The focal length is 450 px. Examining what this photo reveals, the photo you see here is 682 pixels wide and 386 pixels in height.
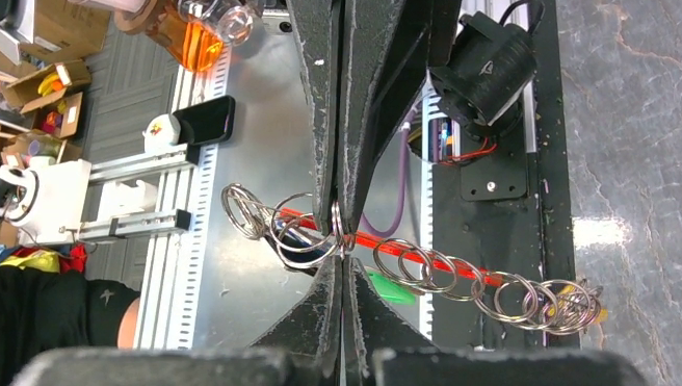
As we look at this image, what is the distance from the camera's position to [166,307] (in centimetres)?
67.4

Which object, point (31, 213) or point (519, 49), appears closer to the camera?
point (519, 49)

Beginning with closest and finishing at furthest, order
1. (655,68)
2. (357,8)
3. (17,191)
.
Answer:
(357,8) < (655,68) < (17,191)

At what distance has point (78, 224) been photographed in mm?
793

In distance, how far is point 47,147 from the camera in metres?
2.376

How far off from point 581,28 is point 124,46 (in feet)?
8.387

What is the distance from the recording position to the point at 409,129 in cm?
55.7

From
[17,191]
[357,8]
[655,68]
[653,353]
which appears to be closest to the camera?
[357,8]

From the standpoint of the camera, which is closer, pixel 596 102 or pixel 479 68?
pixel 479 68

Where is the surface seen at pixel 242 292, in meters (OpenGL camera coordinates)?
(-0.135, -0.138, -0.614)

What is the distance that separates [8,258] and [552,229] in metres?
2.223

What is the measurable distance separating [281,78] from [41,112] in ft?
8.203

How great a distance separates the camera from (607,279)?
412 millimetres

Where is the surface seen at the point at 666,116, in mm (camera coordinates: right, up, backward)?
(316, 75, -429)

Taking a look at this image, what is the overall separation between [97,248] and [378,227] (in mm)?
2054

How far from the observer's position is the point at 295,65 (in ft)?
2.268

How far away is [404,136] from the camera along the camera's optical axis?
0.558 metres

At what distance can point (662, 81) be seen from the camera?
17.29 inches

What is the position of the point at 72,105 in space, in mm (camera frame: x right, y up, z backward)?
(-1454, 471, -2458)

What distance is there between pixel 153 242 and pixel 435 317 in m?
0.481

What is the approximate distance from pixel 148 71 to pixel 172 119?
1.798 m

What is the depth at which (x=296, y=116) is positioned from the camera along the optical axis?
66.0 cm

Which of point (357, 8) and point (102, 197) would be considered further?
point (102, 197)
